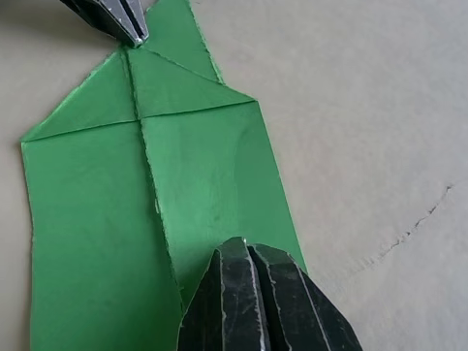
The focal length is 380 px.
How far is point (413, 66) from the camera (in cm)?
13.8
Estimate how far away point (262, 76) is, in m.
0.13
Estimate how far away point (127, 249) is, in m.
0.11
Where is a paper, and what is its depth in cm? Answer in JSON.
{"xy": [150, 168], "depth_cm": 11.7}
